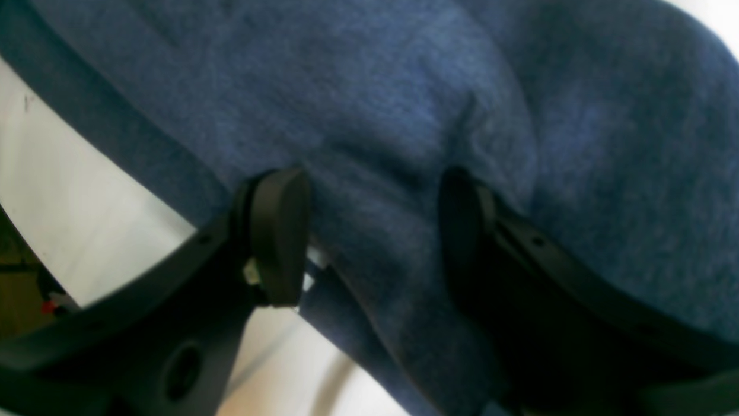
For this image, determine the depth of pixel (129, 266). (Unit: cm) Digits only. 20.6
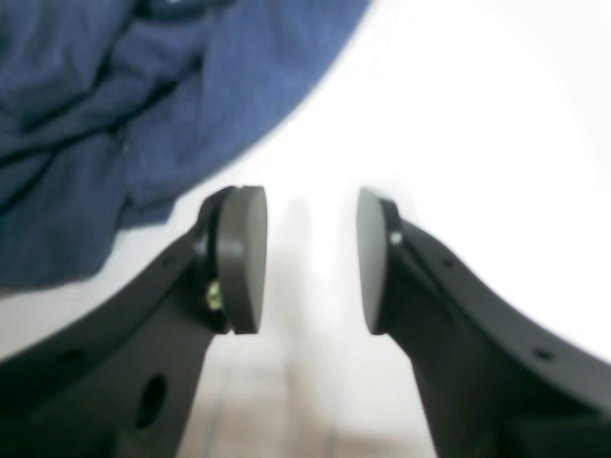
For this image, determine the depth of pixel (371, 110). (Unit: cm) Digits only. 22.3
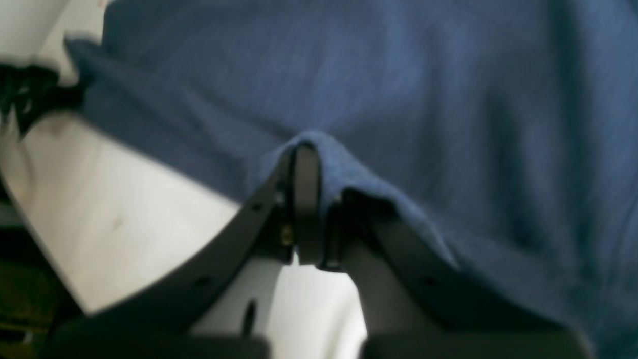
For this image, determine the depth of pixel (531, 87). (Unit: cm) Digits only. 22.0
